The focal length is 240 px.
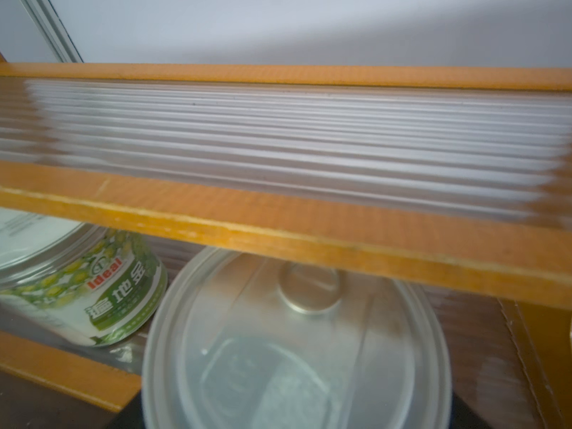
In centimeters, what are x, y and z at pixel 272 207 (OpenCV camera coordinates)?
(-0.4, -0.2, 6.7)

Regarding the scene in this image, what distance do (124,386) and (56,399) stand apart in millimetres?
63

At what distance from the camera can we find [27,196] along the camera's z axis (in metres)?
0.07

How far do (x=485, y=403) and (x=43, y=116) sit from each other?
0.31 meters

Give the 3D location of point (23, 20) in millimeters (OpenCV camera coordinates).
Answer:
(-479, -330, 439)

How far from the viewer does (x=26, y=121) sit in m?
0.13

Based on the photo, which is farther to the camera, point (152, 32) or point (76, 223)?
point (152, 32)

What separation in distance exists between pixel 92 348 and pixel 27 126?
154mm

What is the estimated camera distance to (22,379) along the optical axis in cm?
18.2

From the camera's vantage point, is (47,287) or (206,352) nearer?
(206,352)

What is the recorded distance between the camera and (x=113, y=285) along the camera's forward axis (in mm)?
158

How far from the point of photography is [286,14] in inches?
12.31

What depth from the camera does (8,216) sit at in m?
0.13

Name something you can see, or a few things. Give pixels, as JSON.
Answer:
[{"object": "middle-tier rail", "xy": [264, 231]}]

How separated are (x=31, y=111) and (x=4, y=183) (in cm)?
9.1

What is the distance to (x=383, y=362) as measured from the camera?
6.9cm

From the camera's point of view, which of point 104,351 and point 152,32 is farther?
point 152,32

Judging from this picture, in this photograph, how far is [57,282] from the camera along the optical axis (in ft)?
0.44
